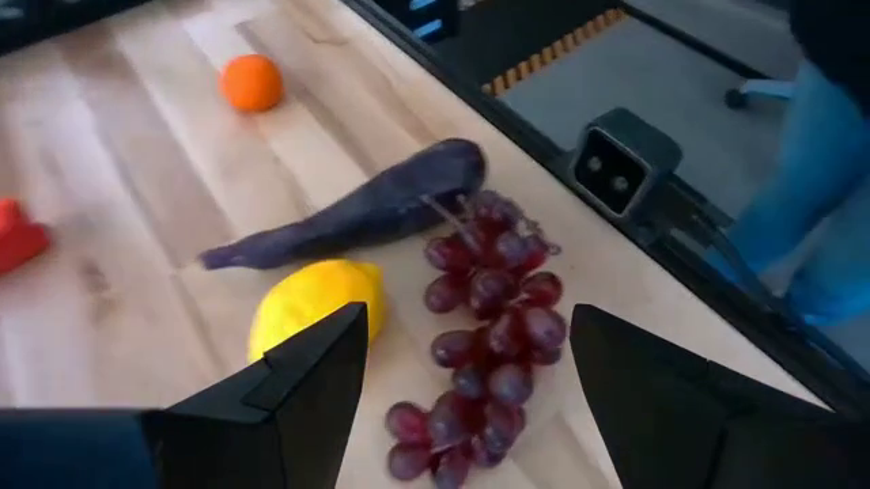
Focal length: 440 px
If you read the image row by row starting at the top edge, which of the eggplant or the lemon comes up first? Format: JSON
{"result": "the eggplant"}
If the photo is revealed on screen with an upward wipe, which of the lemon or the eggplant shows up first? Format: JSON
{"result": "the lemon"}
